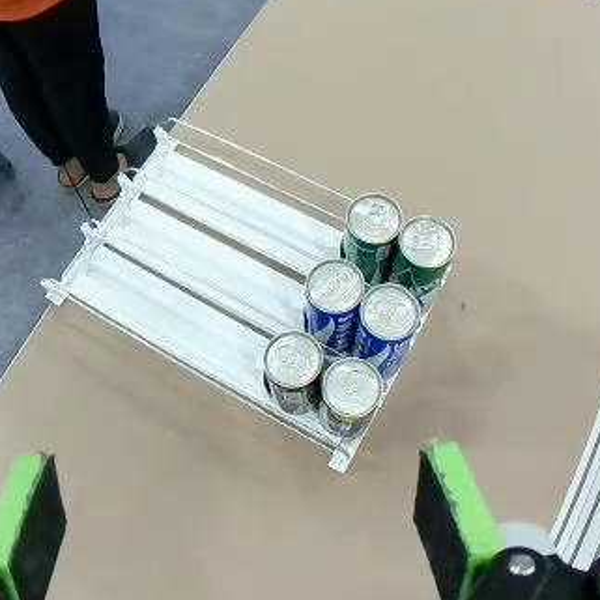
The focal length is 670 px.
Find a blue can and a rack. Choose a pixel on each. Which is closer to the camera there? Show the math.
Blue can: at (389, 322), depth ≈ 55.8 cm
Rack: at (206, 247), depth ≈ 75.4 cm
Depths: 55.8 < 75.4
Answer: blue can
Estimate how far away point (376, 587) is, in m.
0.59
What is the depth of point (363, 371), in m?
0.56
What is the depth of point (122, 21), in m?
2.16
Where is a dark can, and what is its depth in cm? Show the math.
Position in the image: (294, 357)
Edges: (264, 372), (320, 372)
Size in the image = 320 − 264 = 56 px
Actual size ≈ 4.8 cm
Distance from the camera = focal length × actual size ÷ size in the image = 670 × 4.8 ÷ 56 = 57.4 cm
